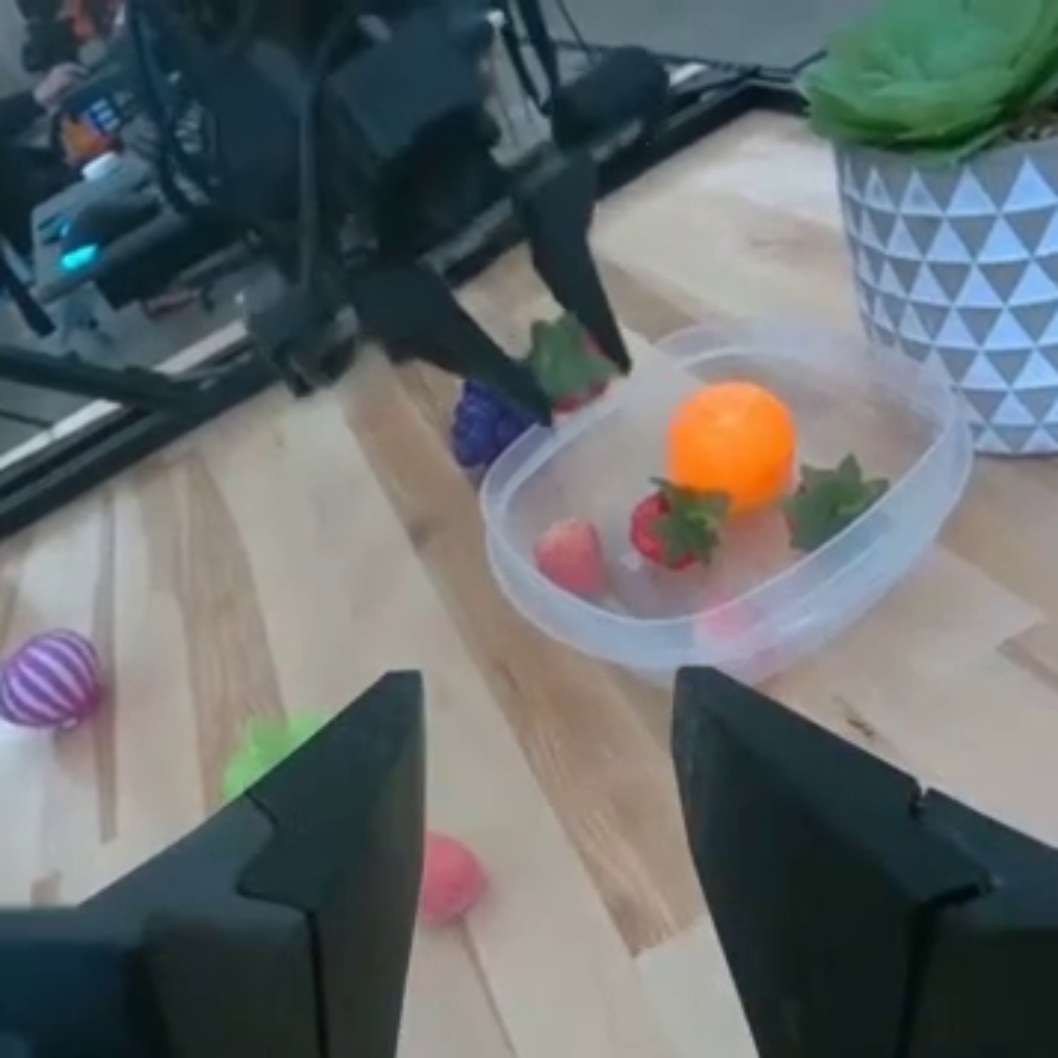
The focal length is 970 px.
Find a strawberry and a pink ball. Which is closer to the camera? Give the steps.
Strawberry: at (677, 517), depth ~ 39.1 cm
Pink ball: at (45, 683), depth ~ 48.6 cm
Depths: 39.1 < 48.6
Answer: strawberry
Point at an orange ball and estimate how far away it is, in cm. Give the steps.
Location: (730, 431)
Edges: (732, 383), (732, 514)
Apparent span = 514 - 383 = 131 px
Actual span ~ 5.4 cm
Depth = focal length * actual span / apparent span = 970 * 5.4 / 131 = 40.0 cm
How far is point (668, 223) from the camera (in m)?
0.667
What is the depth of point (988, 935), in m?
0.053
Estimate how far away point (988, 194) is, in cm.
30.8
